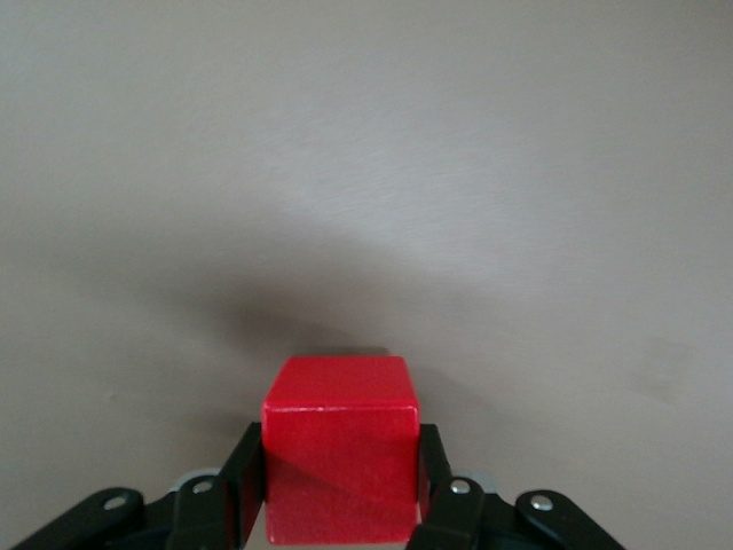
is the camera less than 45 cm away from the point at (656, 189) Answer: yep
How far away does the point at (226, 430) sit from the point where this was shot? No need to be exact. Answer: ~20 cm
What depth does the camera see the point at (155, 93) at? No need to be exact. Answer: ~18 cm
